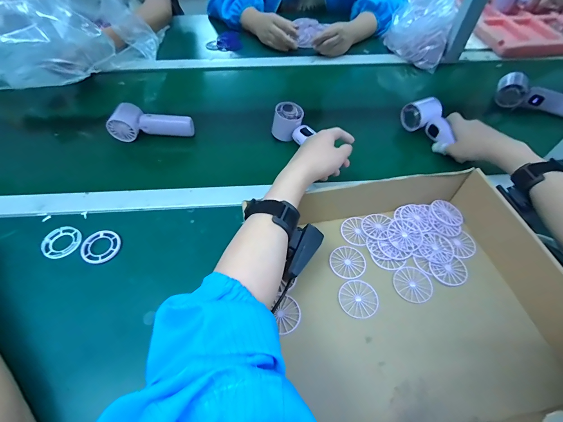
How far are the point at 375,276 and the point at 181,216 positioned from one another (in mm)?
312

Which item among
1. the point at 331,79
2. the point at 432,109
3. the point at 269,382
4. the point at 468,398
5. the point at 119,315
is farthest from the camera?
the point at 331,79

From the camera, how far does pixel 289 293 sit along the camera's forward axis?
1.271 ft

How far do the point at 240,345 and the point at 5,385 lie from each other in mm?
289

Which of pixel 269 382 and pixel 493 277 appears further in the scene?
pixel 493 277

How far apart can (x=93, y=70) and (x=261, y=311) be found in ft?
0.937

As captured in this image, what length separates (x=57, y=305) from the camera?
372 millimetres

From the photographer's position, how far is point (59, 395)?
0.319 meters

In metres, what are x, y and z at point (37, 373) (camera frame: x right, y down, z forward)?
(-0.270, 0.180, 0.322)

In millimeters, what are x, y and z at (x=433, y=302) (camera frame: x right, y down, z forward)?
(199, 121, 381)

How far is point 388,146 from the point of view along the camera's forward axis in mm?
603

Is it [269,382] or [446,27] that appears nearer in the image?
[269,382]

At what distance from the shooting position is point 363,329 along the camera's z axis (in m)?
0.361

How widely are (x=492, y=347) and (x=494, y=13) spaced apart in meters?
1.025

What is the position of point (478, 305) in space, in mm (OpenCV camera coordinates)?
(258, 123, 380)

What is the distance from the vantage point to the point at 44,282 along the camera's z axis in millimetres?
394

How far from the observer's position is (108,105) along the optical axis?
81.8cm

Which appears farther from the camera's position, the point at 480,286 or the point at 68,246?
the point at 68,246

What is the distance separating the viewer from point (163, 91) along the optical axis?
0.862m

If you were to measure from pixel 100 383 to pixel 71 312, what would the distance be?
9.5 cm

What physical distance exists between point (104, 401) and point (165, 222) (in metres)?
0.240

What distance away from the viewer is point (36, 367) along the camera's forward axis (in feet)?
1.063

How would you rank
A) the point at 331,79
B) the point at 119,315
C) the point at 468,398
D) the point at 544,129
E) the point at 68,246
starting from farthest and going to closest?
the point at 331,79 > the point at 544,129 > the point at 68,246 > the point at 119,315 > the point at 468,398
